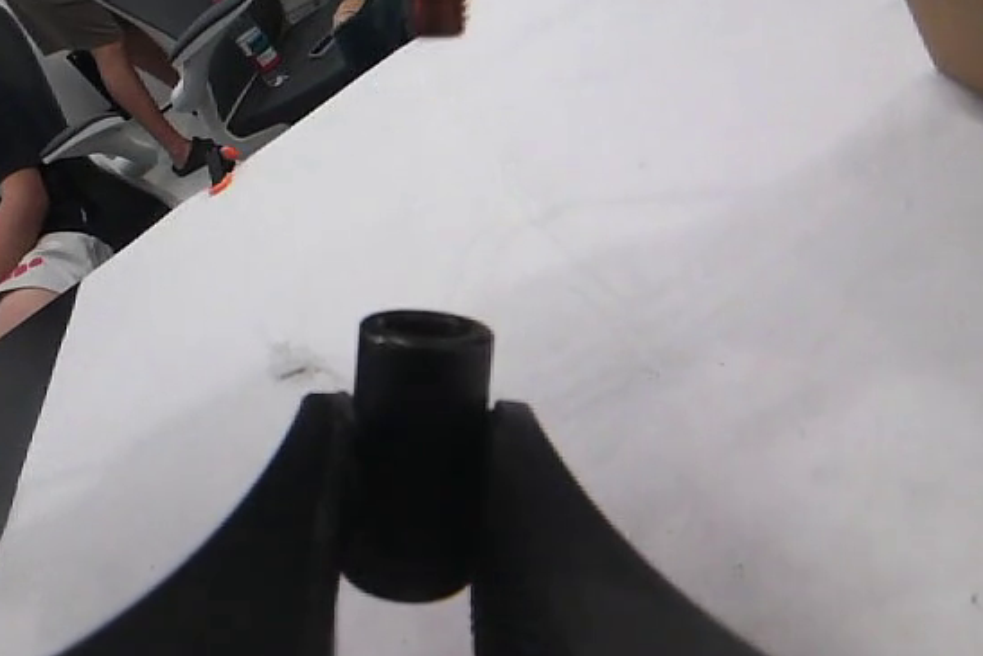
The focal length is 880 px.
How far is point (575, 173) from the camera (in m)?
0.37
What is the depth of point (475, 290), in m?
0.35
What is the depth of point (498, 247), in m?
0.36
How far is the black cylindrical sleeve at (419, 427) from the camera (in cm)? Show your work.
Real span ≈ 3.8 cm
Edges: (405, 602), (430, 311)
Span in the image = √((430 − 405)² + (602 − 311)²) = 292 px
Distance from the camera = focal length × real span ÷ span in the image = 880 × 3.8 ÷ 292 = 11.5 cm
